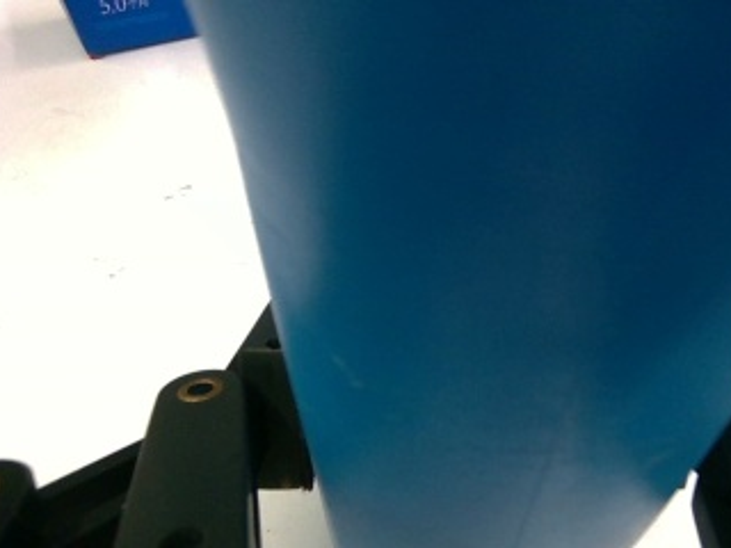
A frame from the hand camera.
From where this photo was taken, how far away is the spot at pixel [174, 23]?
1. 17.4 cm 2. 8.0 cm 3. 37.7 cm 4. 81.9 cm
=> 3
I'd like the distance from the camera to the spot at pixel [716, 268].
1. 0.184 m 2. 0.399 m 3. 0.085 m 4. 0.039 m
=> 4
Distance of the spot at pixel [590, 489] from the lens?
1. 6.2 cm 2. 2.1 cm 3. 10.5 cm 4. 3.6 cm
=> 1
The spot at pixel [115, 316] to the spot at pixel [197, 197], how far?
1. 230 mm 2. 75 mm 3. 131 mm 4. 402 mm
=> 2
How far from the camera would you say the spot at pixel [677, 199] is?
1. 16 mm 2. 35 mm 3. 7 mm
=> 2
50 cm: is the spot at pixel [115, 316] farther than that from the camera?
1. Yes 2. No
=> 2
